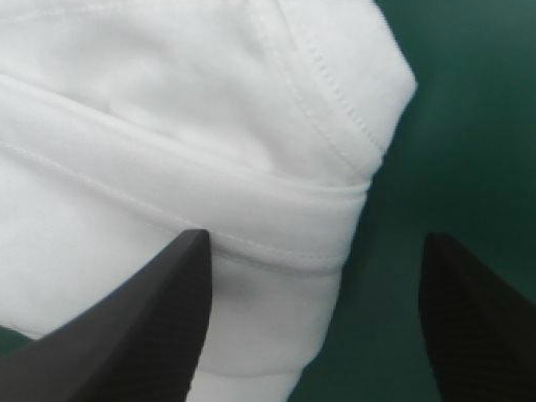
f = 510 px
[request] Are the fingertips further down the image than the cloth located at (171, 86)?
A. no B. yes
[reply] B. yes
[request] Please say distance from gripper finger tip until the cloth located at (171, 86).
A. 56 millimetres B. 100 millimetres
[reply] A. 56 millimetres
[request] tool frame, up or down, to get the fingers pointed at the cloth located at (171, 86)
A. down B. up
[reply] B. up
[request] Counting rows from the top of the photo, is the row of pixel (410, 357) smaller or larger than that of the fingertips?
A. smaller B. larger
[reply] B. larger
